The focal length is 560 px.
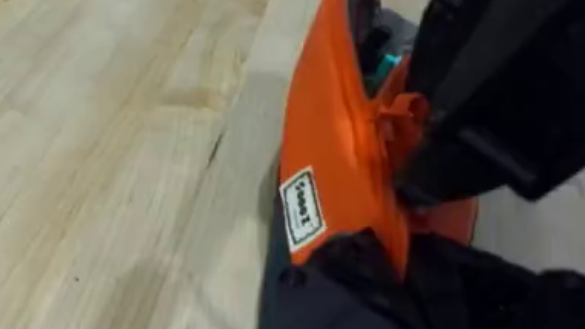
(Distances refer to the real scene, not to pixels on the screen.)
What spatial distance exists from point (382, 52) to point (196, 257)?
16.8 cm

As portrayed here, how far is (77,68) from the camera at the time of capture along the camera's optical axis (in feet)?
1.206

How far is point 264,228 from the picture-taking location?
28.6 cm

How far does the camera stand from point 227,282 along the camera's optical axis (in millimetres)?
260

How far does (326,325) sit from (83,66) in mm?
294

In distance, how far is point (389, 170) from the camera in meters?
0.197

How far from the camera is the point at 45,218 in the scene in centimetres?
27.7

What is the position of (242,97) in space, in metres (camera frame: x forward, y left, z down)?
(0.362, 0.032, -0.043)

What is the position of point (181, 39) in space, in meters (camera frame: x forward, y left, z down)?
(0.403, 0.080, -0.090)

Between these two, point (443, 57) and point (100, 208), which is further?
point (100, 208)

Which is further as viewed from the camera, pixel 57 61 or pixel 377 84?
pixel 57 61

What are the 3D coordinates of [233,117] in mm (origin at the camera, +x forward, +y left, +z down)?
(346, 37, -29)

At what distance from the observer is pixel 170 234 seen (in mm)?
277

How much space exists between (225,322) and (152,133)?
5.25 inches

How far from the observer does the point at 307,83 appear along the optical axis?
0.752ft

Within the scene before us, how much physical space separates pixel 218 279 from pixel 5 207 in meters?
0.119

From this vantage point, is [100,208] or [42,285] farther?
[100,208]

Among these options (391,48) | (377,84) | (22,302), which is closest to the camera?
(22,302)

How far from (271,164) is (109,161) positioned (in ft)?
0.300

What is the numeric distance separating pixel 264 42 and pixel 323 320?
299mm

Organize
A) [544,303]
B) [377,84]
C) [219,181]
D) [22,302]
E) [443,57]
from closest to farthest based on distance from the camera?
1. [544,303]
2. [443,57]
3. [22,302]
4. [377,84]
5. [219,181]

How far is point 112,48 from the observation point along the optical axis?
0.387 metres

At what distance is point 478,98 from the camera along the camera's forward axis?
0.152 m
